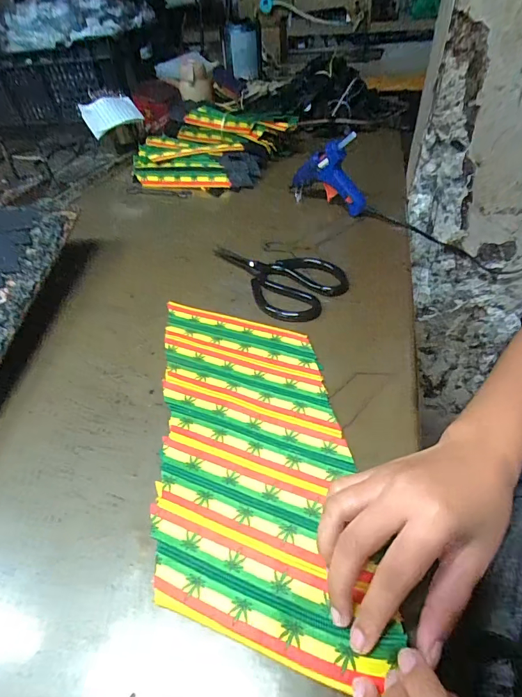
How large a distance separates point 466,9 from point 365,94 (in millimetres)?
531

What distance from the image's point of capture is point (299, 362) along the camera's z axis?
38.2 cm

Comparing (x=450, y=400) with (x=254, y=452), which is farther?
(x=450, y=400)

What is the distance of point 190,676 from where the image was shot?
21.7 centimetres

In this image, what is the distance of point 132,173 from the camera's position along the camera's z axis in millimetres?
762

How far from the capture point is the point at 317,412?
0.338m

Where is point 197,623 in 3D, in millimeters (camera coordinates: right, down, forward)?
(-38, 164, 234)

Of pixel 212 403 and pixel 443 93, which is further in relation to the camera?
pixel 443 93

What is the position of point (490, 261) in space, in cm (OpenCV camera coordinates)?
(33.0, -12.6, 56.5)

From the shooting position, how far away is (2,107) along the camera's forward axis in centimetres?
107.5

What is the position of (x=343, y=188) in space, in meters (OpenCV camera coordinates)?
(0.122, -0.239, 0.584)

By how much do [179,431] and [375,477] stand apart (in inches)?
6.51

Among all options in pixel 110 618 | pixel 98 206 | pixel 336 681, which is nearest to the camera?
pixel 336 681

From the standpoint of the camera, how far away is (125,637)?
0.233 metres

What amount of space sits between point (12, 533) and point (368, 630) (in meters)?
0.247

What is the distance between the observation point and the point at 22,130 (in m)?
1.112

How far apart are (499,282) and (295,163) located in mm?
456

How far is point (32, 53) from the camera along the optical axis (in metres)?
0.956

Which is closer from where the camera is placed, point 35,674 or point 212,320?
point 35,674

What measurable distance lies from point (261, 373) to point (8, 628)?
0.832ft

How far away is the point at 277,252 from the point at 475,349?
40.3 centimetres

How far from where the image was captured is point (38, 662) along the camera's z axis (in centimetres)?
22.8

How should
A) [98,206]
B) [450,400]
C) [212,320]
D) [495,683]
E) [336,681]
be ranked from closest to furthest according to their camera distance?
1. [336,681]
2. [495,683]
3. [212,320]
4. [98,206]
5. [450,400]
